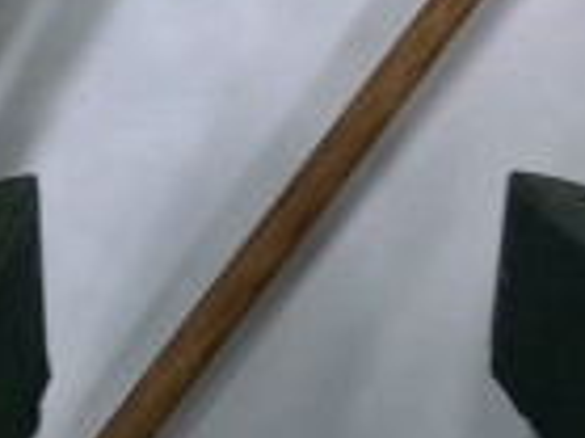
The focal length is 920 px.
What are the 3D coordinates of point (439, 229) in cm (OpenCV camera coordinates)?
(2.1, 0.1, 13.4)

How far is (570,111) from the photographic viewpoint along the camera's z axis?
0.439 feet

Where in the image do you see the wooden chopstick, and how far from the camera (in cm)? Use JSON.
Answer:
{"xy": [359, 124], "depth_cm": 13.4}

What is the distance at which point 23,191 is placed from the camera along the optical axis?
92 mm

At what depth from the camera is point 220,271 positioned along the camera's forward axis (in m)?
0.135

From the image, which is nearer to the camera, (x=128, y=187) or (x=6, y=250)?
(x=6, y=250)

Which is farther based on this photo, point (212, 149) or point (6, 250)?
point (212, 149)

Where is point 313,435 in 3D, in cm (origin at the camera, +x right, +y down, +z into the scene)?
(0.3, 3.1, 13.4)

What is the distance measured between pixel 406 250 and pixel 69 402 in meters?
0.054

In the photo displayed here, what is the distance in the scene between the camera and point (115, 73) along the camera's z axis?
0.135 metres

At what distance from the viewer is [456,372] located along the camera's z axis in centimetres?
13.4

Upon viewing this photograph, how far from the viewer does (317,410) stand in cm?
13.4

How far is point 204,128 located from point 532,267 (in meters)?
0.057

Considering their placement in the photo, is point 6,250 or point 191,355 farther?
point 191,355

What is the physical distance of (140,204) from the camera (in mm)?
135

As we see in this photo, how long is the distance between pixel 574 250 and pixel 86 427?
7.9 cm

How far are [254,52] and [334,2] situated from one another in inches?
0.55

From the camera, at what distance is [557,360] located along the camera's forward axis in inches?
3.64
